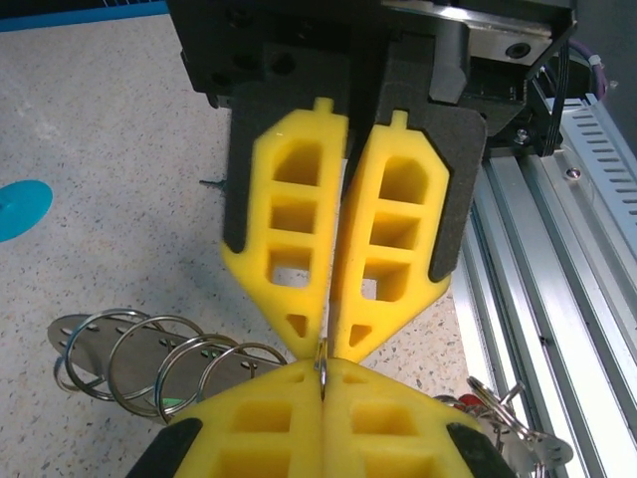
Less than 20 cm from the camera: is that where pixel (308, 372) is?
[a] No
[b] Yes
[b] Yes
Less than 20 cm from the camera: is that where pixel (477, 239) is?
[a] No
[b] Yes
[a] No
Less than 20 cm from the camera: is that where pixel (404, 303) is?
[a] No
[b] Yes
[b] Yes
